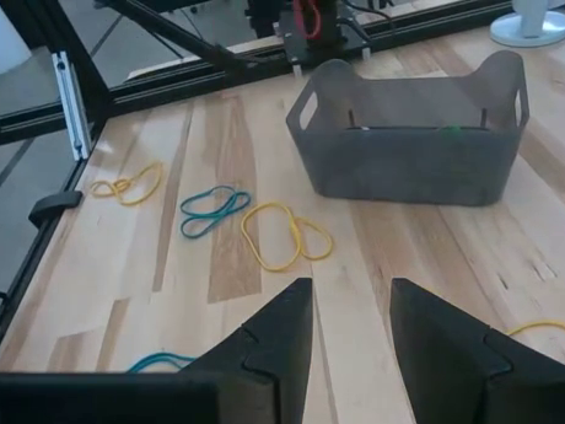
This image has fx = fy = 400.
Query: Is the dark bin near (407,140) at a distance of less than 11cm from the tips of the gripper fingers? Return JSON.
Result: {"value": false}
